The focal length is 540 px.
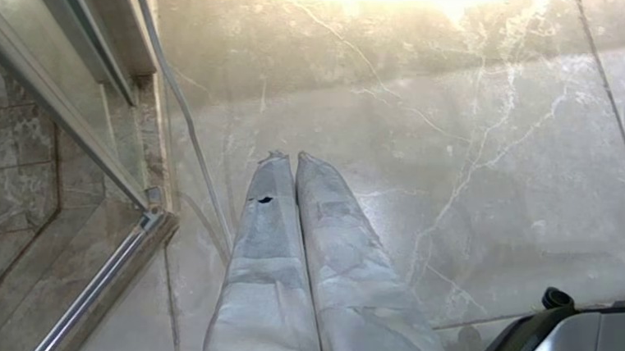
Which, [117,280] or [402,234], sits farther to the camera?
[402,234]

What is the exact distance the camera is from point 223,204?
538mm

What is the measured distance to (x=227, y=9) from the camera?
23.63 inches

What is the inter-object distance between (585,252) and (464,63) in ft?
0.75

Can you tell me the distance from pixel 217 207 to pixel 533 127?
1.122ft

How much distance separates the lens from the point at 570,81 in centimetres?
61.5

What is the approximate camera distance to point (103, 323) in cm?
48.8

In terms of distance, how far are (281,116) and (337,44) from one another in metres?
0.10

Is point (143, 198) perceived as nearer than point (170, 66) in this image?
Yes

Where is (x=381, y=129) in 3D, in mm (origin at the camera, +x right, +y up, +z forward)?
(70, 48, 579)

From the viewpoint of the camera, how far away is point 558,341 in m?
0.33

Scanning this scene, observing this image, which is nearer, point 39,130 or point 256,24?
point 39,130

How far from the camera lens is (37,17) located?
0.933 ft

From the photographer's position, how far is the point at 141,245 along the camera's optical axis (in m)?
0.49

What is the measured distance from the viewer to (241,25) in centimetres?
59.6

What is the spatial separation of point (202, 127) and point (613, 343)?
0.40 m

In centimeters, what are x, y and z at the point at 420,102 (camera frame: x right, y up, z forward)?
(11.2, 7.8, 59.2)

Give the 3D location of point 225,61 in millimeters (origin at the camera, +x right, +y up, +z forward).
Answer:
(-97, 124, 582)

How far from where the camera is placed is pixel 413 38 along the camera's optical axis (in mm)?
612

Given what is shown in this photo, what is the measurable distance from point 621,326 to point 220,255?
1.087 feet

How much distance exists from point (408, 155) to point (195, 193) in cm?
22.4
